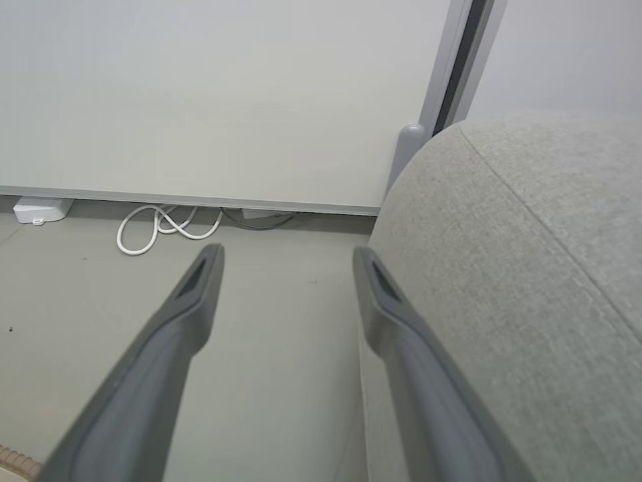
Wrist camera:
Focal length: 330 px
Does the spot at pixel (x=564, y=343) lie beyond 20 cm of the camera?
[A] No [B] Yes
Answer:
A
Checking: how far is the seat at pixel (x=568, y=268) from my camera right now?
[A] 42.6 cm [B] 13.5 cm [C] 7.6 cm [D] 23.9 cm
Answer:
B
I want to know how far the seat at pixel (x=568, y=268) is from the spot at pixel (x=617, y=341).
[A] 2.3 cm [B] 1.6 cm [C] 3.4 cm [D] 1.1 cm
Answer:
C
